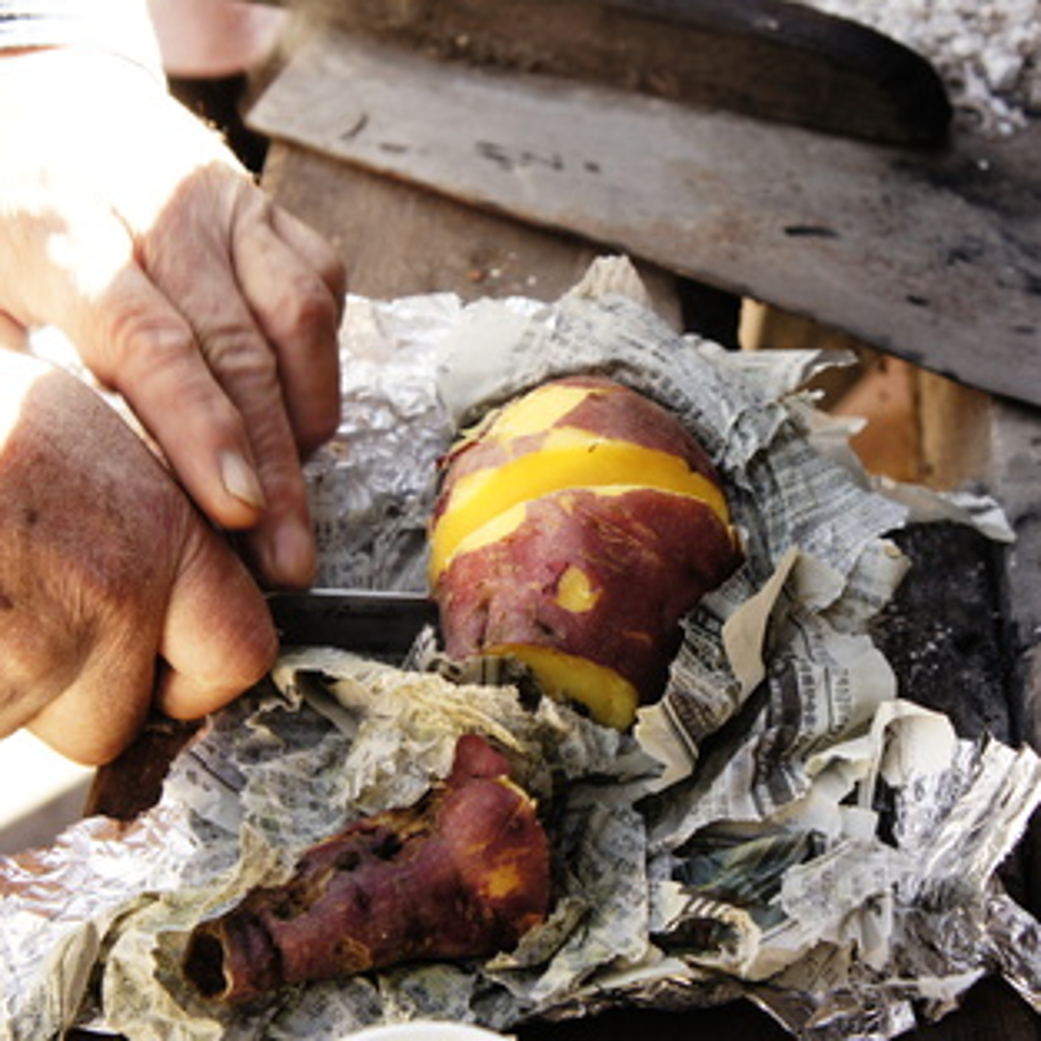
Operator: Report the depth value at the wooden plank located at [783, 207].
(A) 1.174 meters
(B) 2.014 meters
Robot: (A)
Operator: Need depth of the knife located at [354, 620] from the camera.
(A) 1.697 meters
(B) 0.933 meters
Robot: (B)
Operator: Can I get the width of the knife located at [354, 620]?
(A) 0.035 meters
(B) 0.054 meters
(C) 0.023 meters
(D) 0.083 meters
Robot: (C)
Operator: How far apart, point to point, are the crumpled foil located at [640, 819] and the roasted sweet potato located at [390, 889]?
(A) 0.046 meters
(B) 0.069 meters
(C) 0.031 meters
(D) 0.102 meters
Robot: (D)
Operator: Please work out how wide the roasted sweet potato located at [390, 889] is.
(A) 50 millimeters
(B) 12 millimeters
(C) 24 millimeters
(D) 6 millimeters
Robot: (A)
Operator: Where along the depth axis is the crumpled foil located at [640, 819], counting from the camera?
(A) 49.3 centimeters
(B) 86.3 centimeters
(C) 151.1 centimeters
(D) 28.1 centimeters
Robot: (B)
